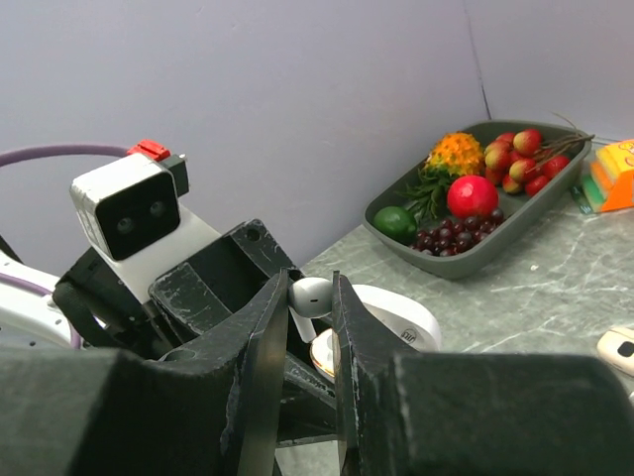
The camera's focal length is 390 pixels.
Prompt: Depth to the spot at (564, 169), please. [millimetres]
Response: The camera is 572 millimetres from the spot at (564, 169).

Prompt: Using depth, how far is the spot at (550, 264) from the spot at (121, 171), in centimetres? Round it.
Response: My estimate is 54 centimetres.

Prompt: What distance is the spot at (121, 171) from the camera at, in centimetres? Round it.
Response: It's 19 centimetres away.

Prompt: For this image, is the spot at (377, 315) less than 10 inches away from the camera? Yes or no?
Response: Yes

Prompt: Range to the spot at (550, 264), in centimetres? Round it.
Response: It's about 54 centimetres away.

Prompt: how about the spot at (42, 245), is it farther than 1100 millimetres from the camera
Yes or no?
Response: No

